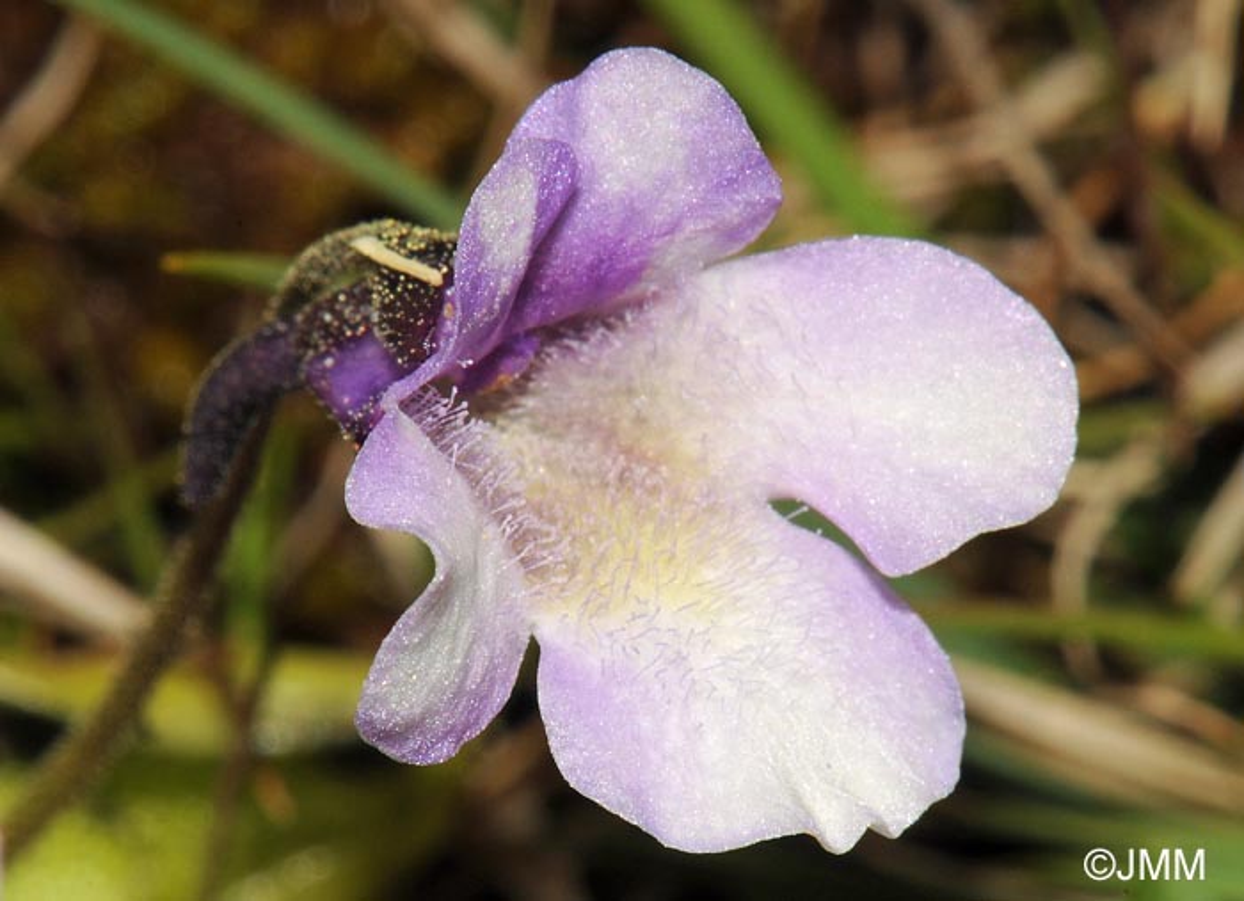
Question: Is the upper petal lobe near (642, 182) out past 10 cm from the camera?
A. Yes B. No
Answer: B.

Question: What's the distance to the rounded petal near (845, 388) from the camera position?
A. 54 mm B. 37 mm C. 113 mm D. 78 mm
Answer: A.

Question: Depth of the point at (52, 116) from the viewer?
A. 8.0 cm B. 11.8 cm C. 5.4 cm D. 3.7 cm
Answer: A.

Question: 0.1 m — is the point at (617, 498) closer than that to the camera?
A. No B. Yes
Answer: B.

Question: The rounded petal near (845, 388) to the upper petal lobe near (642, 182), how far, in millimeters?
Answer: 7 mm.

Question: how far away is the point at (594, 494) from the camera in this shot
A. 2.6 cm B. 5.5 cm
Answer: B.

